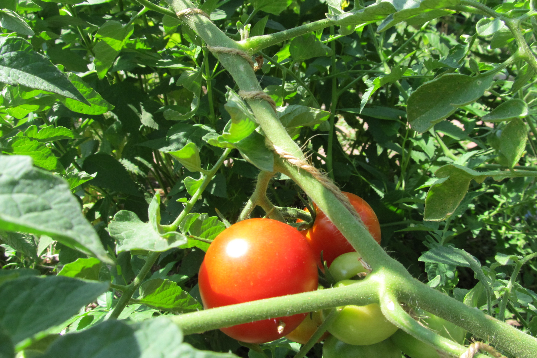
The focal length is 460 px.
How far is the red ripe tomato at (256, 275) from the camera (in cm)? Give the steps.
Edge pixels: (257, 217), (257, 343)
Actual span ≈ 6.2 cm
Apparent span = 343 - 217 = 126 px
Distance = focal length * actual span / apparent span = 460 * 6.2 / 126 = 22.6 cm
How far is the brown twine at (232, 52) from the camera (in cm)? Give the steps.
Edge pixels: (207, 46), (253, 66)
Actual span ≈ 2.8 cm
Apparent span = sqrt((253 - 207)^2 + (66 - 46)^2) = 50 px
Distance = focal length * actual span / apparent span = 460 * 2.8 / 50 = 25.8 cm
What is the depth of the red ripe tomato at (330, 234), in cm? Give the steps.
Edge pixels: (307, 241), (372, 209)
Actual span ≈ 4.4 cm
Apparent span = sqrt((372 - 307)^2 + (241 - 209)^2) = 72 px
Distance = focal length * actual span / apparent span = 460 * 4.4 / 72 = 28.1 cm
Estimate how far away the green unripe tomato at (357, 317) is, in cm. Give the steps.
Edge pixels: (335, 283), (383, 340)
Actual span ≈ 3.6 cm
Apparent span = sqrt((383 - 335)^2 + (340 - 283)^2) = 75 px
Distance = focal length * actual span / apparent span = 460 * 3.6 / 75 = 22.1 cm
